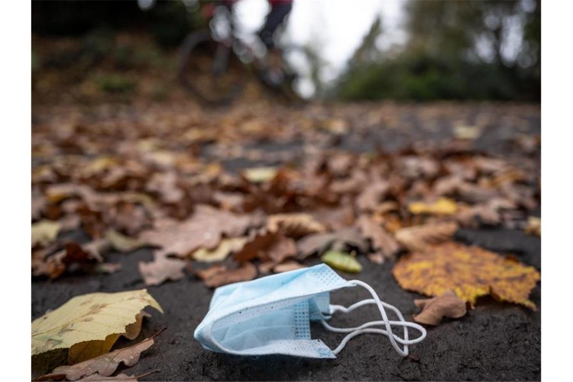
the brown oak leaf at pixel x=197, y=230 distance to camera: 592 millimetres
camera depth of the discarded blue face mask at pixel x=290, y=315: 393 millimetres
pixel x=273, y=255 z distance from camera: 514 millimetres
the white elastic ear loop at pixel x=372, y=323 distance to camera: 400 millimetres
